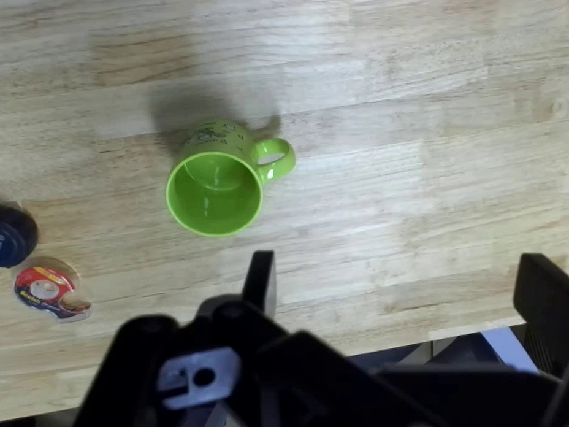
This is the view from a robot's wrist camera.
By my estimate, point (152, 105) is 45.9cm from the camera.
Comparing point (47, 14) with point (508, 157), the nearer to the camera is point (47, 14).
Going straight from point (152, 105) to point (482, 85) covers 34.7cm.
The camera is separated from point (334, 103) by 47.1cm.
The depth of point (91, 259) is 54.2cm.
